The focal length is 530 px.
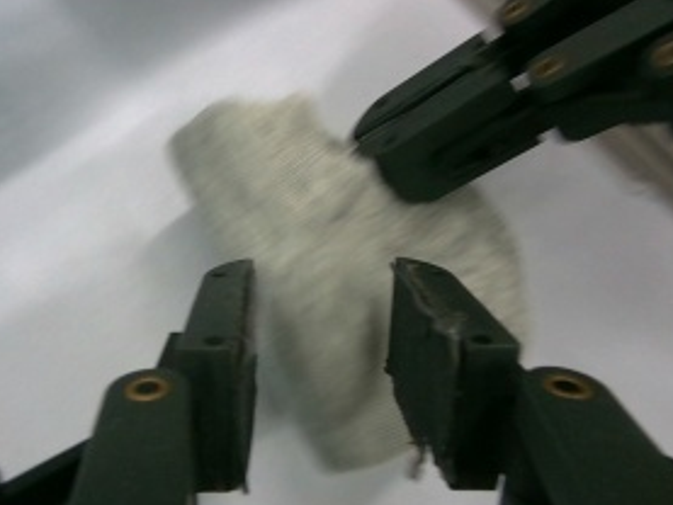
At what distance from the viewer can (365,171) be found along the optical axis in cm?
13.6

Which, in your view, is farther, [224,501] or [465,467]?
[224,501]

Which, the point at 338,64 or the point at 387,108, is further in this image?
the point at 338,64

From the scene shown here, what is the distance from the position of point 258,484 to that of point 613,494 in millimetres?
99

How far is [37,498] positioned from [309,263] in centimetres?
7.7

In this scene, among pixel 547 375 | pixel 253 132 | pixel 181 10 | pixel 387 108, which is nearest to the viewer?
pixel 547 375

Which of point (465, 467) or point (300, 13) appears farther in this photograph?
point (300, 13)

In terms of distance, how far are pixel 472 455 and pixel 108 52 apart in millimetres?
147

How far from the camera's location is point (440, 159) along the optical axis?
0.435 ft

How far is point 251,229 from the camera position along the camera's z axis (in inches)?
4.85

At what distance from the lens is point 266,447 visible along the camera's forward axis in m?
0.136

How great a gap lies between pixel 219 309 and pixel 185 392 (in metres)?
0.018

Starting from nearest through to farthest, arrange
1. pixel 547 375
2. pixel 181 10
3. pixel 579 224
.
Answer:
pixel 547 375, pixel 181 10, pixel 579 224

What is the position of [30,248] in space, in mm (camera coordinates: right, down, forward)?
(-80, -1, 129)

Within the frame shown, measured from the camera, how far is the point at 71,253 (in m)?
0.133

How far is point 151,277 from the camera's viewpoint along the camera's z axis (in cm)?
13.8

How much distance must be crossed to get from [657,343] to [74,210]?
19.5 cm

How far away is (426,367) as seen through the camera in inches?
3.30

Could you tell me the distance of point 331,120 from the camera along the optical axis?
17.4cm

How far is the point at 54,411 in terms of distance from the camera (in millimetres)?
120

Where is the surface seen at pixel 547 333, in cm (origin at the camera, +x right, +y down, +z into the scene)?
(6.8, 2.7, 17.8)

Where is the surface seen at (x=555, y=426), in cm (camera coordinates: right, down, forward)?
(2.5, 2.0, 6.3)

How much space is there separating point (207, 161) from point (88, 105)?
0.059 metres
